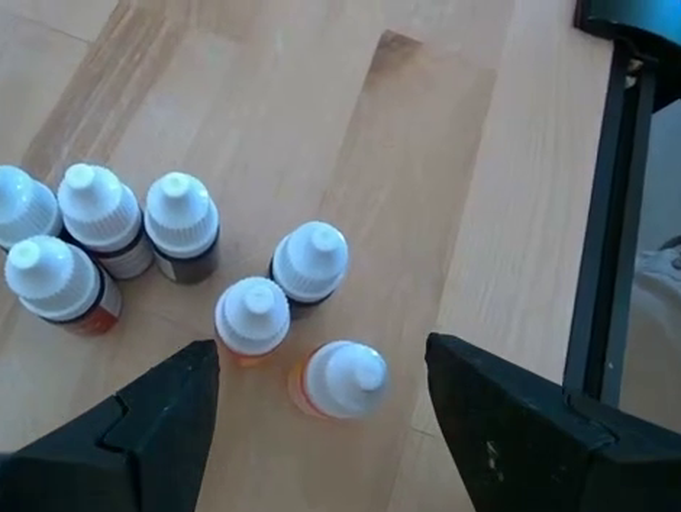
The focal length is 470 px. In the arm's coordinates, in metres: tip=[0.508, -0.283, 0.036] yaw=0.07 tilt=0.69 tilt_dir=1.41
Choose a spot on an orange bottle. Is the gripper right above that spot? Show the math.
Orange bottle: at (344, 380)
Where the gripper would land: (319, 348)
Error right in the image ≈ 0.003 m
Error up in the image ≈ -0.007 m
Image right, in the arm's axes = (cos(yaw), sin(yaw)) = (cos(0.07), sin(0.07)) = (0.998, 0.070)
Image up, in the arm's axes = (-sin(yaw), cos(yaw)) = (-0.070, 0.998)
Move = error right × image right + error up × image up = 0.003 × (0.998, 0.070) + (-0.007) × (-0.070, 0.998) = (0.003, -0.007) m
Goal = tip + move = (0.508, -0.283) + (0.003, -0.007) = (0.511, -0.290) m
Distance to move = √(0.003² + (-0.007)²) = 0.008 m
Lined up (within 0.02 m)? 0.008 < 0.02, so yes
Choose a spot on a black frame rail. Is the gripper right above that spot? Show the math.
Black frame rail: at (606, 218)
Where the gripper would land: (319, 348)
Error right in the image ≈ 0.115 m
Error up in the image ≈ 0.053 m
Image right, in the arm's axes = (cos(yaw), sin(yaw)) = (cos(0.07), sin(0.07)) = (0.998, 0.070)
Image up, in the arm's axes = (-sin(yaw), cos(yaw)) = (-0.070, 0.998)
Move = error right × image right + error up × image up = 0.115 × (0.998, 0.070) + 0.053 × (-0.070, 0.998) = (0.111, 0.061) m
Goal = tip + move = (0.508, -0.283) + (0.111, 0.061) = (0.619, -0.222) m
Distance to move = √(0.111² + 0.061²) = 0.127 m
Lined up (within 0.02 m)? 0.127 ≥ 0.02, so no
